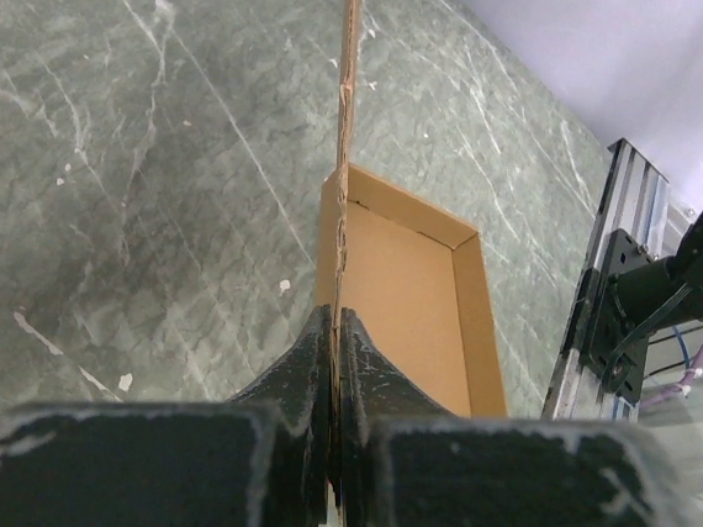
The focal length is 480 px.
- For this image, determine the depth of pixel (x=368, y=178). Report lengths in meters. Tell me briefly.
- In camera coordinates, pixel (x=368, y=178) has a depth of 0.344 m.
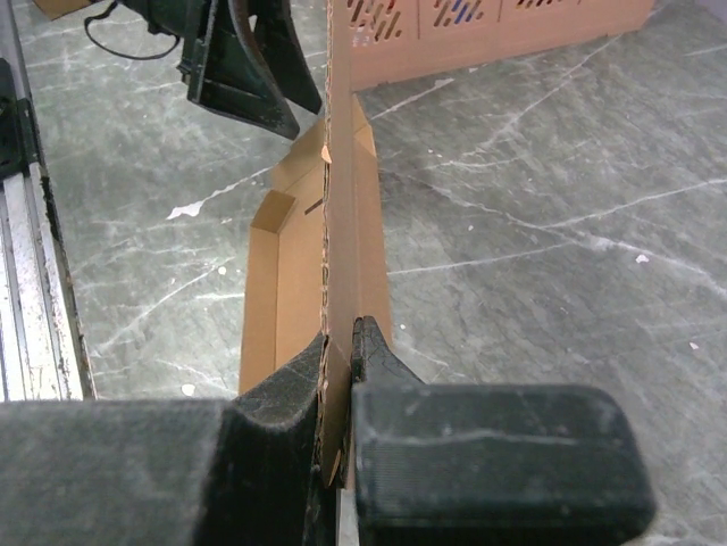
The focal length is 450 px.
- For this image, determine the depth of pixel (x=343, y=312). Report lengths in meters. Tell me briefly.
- In camera coordinates, pixel (x=343, y=312) has a depth of 0.128 m.
